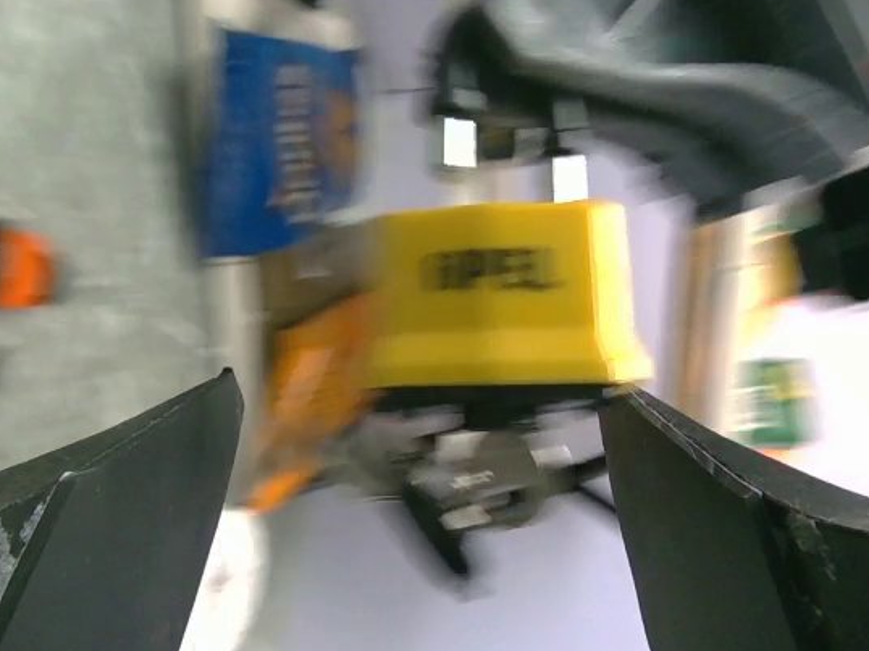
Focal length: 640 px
**Question:** Sideways move to line up with the yellow plastic-cased padlock near column 498, row 293, please.
**Answer:** About 1.5 cm right, I think.

**Question:** At what distance from the camera does the yellow plastic-cased padlock near column 498, row 293 appear?
**Answer:** 10.9 cm or so.

